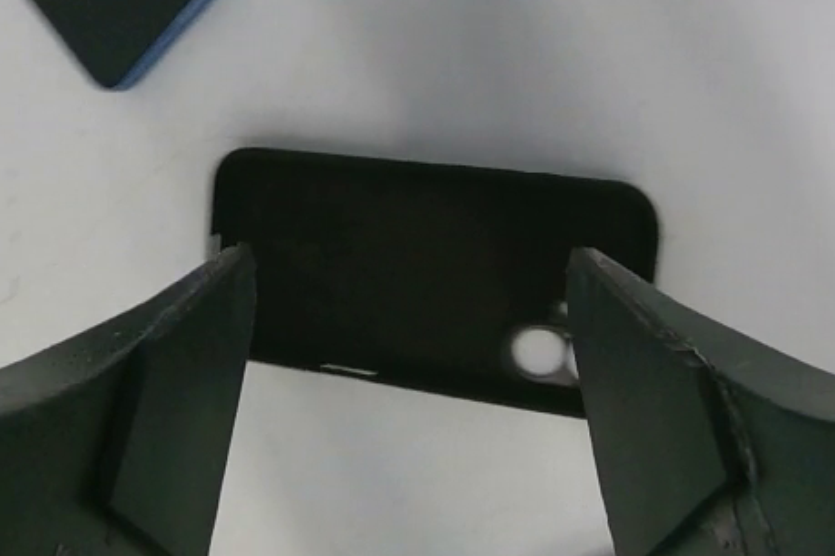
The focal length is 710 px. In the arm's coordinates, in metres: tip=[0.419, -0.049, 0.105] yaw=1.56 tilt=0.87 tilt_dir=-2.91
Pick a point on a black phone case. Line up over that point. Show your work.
Black phone case: at (426, 271)
Going straight down, the gripper lands at: (486, 221)
Error right in the image ≈ -0.021 m
Error up in the image ≈ -0.016 m
Image right, in the arm's axes = (cos(yaw), sin(yaw)) = (cos(1.56), sin(1.56)) = (0.011, 1.000)
Image up, in the arm's axes = (-sin(yaw), cos(yaw)) = (-1.000, 0.011)
Move = error right × image right + error up × image up = -0.021 × (0.011, 1.000) + (-0.016) × (-1.000, 0.011) = (0.016, -0.021) m
Goal = tip + move = (0.419, -0.049) + (0.016, -0.021) = (0.435, -0.070) m
Distance to move = √(0.016² + (-0.021)²) = 0.026 m
Lined up to begin with (within 0.02 m)? 0.026 ≥ 0.02, so no
